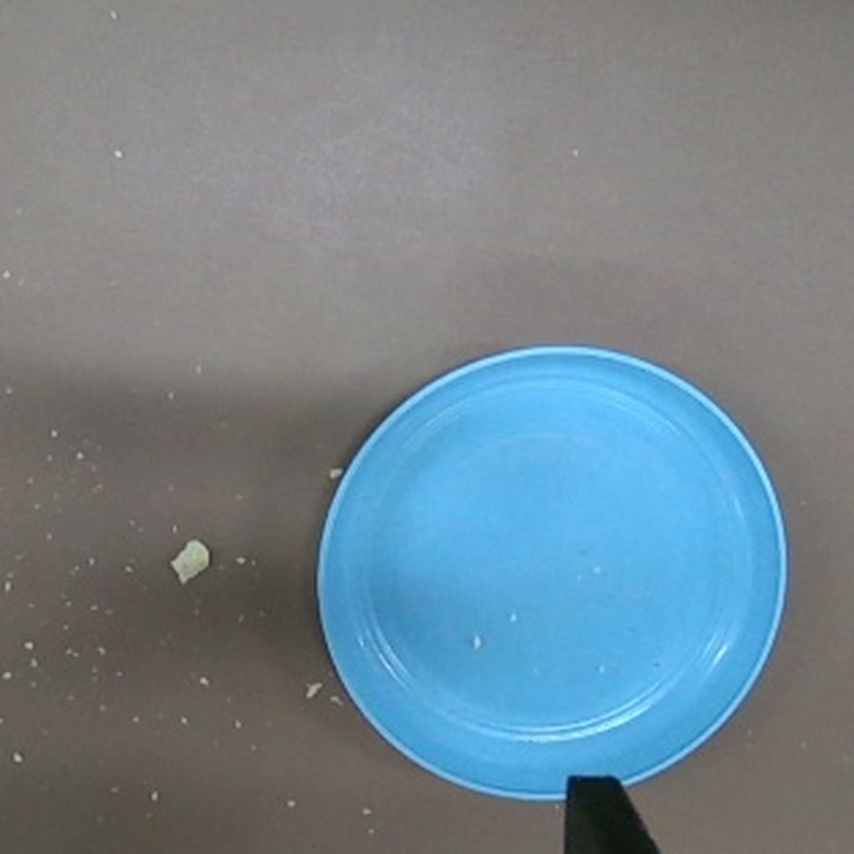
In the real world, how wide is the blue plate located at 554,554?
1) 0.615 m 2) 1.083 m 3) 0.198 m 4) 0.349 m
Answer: 3
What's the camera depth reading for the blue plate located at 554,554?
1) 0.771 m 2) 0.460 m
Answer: 2
